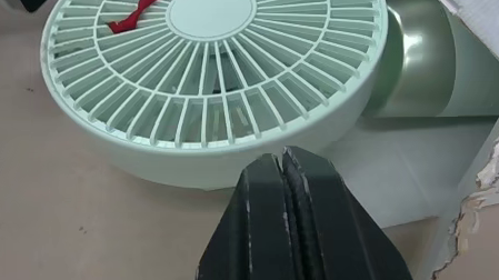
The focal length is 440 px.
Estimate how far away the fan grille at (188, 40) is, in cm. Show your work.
Actual span ≈ 12.5 cm
Endpoints: (43, 67), (384, 4)
Apparent span = sqrt((384 - 43)^2 + (67 - 4)^2) = 347 px
Depth = focal length * actual span / apparent span = 440 * 12.5 / 347 = 15.9 cm
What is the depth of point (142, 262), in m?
0.181
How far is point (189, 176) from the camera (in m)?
0.139
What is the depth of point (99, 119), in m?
0.141
